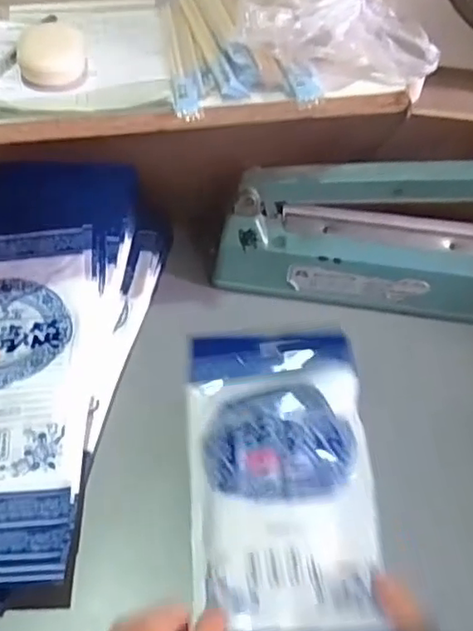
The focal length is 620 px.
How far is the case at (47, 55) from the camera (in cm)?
54.0
